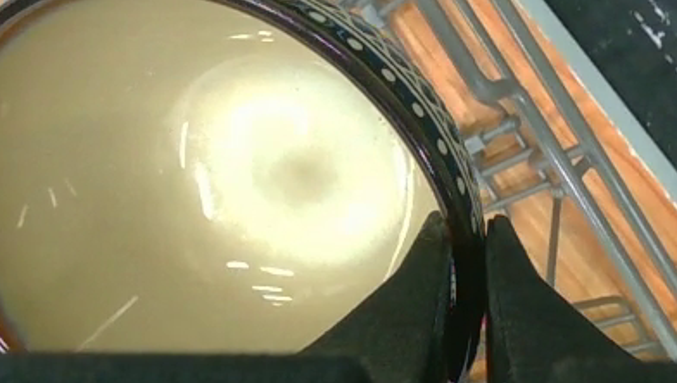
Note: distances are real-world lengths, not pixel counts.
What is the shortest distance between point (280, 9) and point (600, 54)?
19.1cm

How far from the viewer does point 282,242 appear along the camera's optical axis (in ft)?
0.629

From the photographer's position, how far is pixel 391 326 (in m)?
0.088

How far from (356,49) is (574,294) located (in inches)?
9.83

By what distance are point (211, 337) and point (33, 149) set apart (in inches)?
2.33

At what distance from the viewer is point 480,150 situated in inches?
12.95

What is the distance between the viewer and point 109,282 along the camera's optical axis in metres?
0.187

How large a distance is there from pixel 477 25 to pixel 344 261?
0.357 feet

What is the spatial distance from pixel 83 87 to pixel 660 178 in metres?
0.217

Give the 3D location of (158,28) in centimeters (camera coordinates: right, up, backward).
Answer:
(-3.6, 3.3, -15.6)

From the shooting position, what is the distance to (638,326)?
0.320m

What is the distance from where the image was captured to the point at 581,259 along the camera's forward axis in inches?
12.77

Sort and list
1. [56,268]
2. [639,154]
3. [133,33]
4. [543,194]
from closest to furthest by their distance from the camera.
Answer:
[133,33] → [56,268] → [639,154] → [543,194]

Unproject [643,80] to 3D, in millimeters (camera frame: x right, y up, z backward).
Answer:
(117, 42, -270)

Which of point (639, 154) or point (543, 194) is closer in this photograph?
point (639, 154)

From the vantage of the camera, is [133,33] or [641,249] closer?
[133,33]

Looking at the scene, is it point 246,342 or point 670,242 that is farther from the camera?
point 670,242

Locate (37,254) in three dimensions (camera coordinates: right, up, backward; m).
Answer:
(-0.065, -0.013, -0.179)

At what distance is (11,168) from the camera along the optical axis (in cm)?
17.1

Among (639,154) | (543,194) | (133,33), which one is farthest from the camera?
(543,194)

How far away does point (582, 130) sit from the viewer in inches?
8.95

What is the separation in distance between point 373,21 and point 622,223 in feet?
0.457

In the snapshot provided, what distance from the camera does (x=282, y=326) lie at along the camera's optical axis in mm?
190
